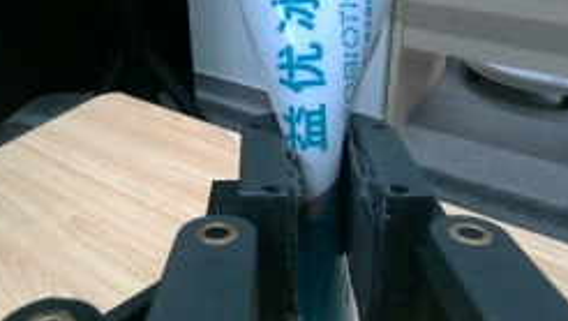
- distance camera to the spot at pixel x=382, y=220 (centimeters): 8
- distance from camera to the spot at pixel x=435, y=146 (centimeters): 152
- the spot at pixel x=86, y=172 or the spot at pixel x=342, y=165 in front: spot at pixel x=342, y=165
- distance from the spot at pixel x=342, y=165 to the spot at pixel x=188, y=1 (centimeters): 156
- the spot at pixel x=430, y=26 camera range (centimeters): 131
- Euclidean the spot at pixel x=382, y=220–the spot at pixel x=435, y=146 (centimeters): 151
